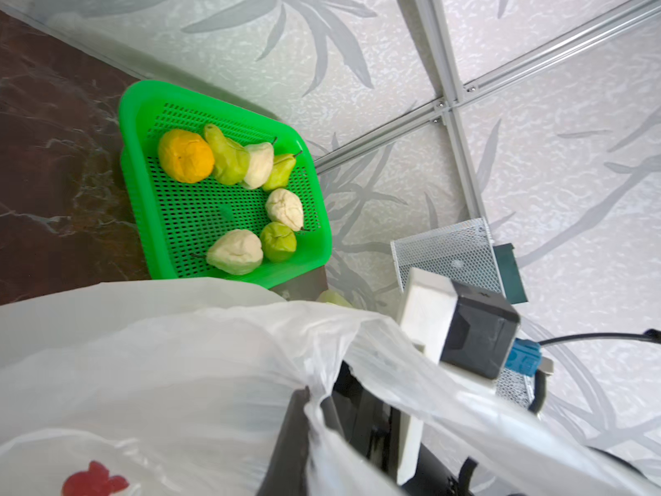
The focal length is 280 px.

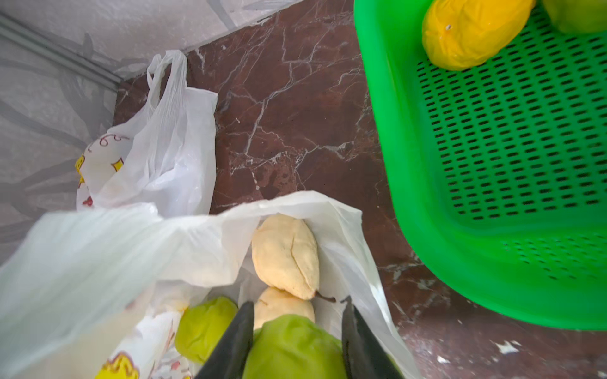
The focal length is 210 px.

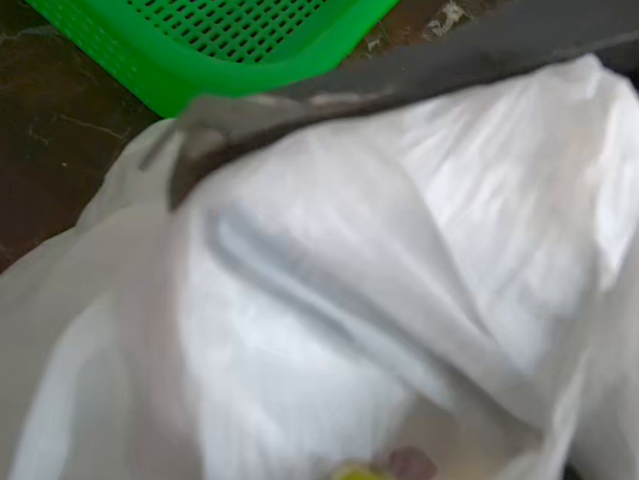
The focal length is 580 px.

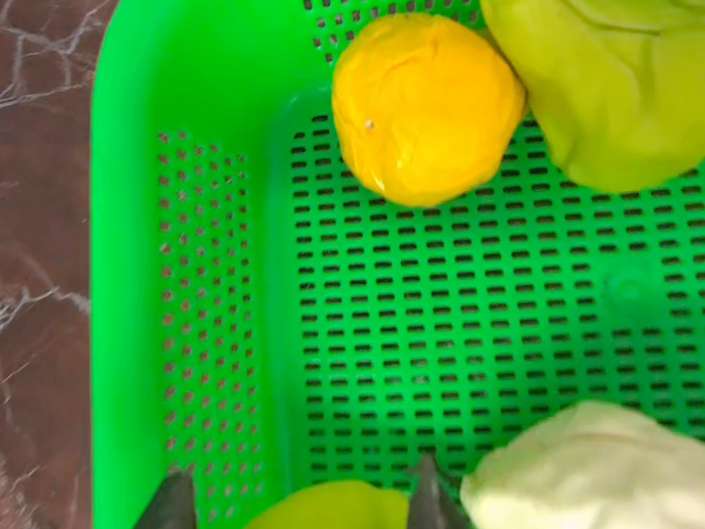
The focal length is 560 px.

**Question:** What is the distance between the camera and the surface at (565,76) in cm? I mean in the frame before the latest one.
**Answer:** The camera is separated from the surface at (565,76) by 6.3 cm.

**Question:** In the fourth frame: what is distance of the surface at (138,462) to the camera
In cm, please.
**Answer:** The distance from the camera to the surface at (138,462) is 17.1 cm.

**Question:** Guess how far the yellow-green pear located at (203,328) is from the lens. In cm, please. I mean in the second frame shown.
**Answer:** The yellow-green pear located at (203,328) has a depth from the camera of 23.2 cm.

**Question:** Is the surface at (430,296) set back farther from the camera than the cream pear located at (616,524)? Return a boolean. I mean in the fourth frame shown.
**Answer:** true

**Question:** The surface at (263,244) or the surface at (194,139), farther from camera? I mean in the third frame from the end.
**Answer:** Between the surface at (263,244) and the surface at (194,139), the more distant from the lens is the surface at (194,139).

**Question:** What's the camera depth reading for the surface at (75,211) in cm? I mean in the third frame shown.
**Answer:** Measured from the camera, the surface at (75,211) is 31.2 cm away.

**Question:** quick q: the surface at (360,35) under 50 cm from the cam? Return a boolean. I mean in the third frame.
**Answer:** true

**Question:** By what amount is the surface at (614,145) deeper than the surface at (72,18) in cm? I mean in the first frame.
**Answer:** The depth of the surface at (614,145) minus the depth of the surface at (72,18) comes out to 21.2 cm.

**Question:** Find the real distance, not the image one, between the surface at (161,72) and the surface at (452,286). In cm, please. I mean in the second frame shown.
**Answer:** From the surface at (161,72) to the surface at (452,286) it is 52.0 cm.

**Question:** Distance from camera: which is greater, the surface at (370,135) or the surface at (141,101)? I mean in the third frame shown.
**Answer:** Comparing the surface at (141,101) and the surface at (370,135), the more distant object is the surface at (141,101).

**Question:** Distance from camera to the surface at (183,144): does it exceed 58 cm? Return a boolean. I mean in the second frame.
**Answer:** false

